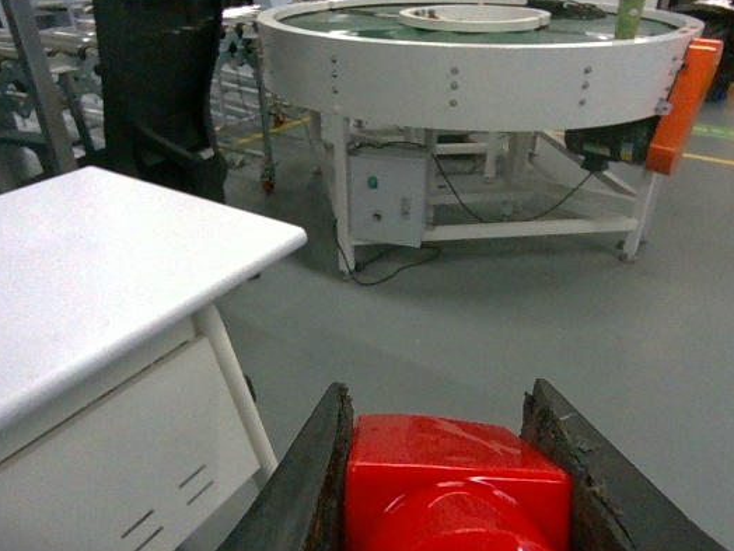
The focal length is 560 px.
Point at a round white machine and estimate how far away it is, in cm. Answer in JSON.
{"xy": [350, 58], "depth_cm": 165.6}
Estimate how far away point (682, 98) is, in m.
1.813
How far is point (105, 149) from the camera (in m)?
1.452
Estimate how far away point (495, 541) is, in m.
0.066
